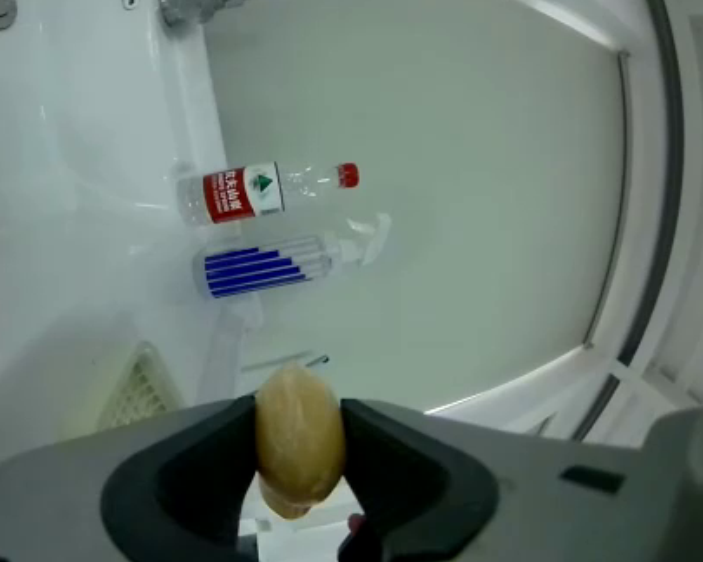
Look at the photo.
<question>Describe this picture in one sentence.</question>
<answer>A gripper holds a yellowish, rounded object near a glossy white surface where two clear bottles stand, with the view turned sideways.</answer>
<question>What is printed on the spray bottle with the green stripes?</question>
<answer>The stripes on the spray bottle are blue, not green, and I can't see any readable text on it.</answer>
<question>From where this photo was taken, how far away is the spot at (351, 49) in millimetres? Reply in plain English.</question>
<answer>The picture puts the spot at (351, 49) at a depth of 477 mm.</answer>
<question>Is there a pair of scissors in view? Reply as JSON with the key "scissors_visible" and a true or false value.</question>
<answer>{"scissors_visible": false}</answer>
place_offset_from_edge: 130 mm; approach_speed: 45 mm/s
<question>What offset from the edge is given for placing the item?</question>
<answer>130 mm</answer>
